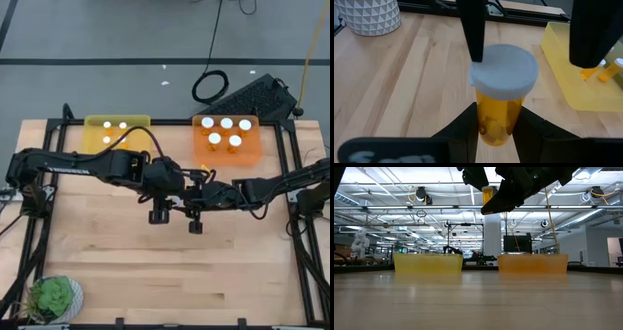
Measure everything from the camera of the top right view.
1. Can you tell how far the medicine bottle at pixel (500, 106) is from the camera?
6.2 centimeters.
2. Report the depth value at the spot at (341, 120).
23.4 centimeters.
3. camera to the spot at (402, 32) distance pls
39.6 centimeters.
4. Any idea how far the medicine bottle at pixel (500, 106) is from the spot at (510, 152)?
20.9 centimeters.
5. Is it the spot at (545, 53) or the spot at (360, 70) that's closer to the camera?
The spot at (360, 70).
